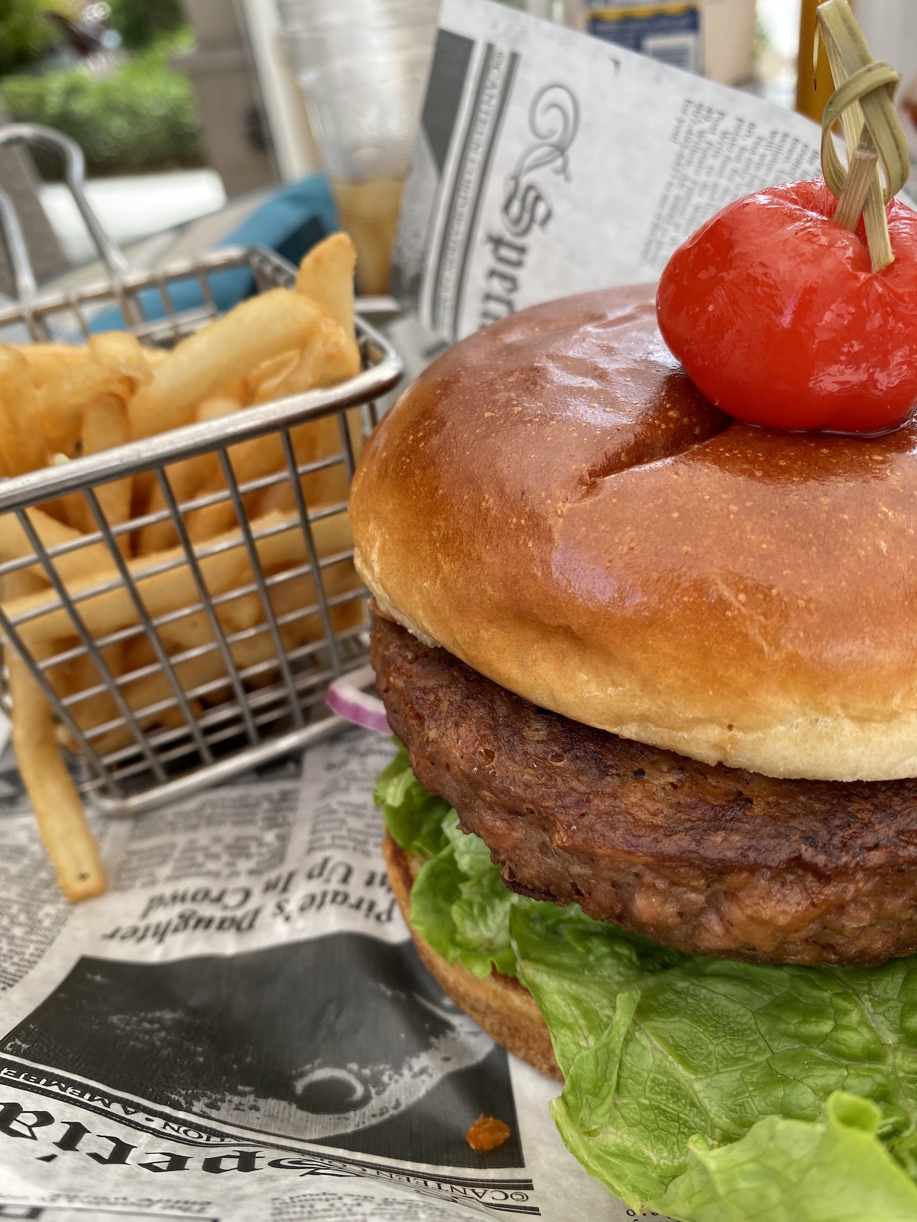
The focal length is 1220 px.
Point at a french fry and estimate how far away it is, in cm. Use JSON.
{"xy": [52, 788], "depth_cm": 25.8}
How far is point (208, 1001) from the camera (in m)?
0.232
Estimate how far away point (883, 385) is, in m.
0.172
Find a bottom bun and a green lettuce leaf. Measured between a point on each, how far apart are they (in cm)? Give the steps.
Bottom bun: at (471, 991), depth ≈ 21.8 cm
Green lettuce leaf: at (464, 905), depth ≈ 21.4 cm
Offset across the image ≈ 1.6 cm
Depth offset = 21.8 − 21.4 = 0.4 cm
Straight-line distance = √(offset across the image² + depth offset²) = √(1.6² + 0.4²) = 1.6 cm
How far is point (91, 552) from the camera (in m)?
0.249
